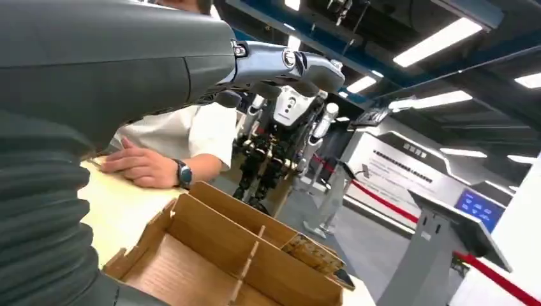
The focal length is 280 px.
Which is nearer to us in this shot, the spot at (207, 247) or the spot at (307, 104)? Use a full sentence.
The spot at (207, 247) and the spot at (307, 104) differ in depth, and the closer of them is the spot at (207, 247).
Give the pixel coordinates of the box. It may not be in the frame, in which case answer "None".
(210, 255)
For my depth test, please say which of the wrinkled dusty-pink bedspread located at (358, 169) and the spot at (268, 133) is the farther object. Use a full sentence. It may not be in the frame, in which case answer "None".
None
